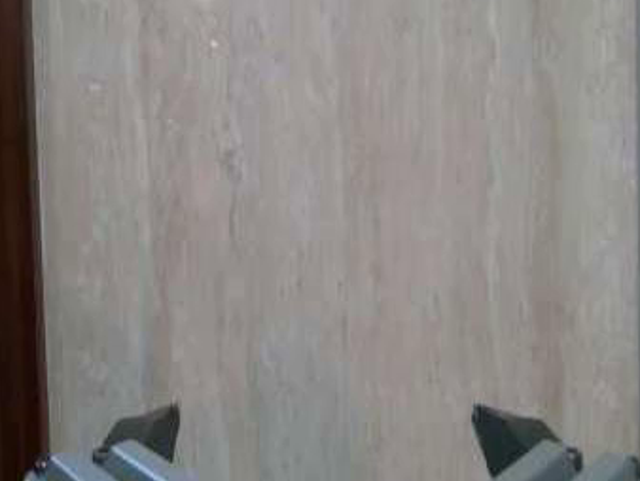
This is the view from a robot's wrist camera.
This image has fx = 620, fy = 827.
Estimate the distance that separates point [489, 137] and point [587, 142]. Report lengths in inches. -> 3.6
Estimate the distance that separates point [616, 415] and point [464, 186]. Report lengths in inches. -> 8.4
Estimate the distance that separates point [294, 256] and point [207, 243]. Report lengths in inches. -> 2.9
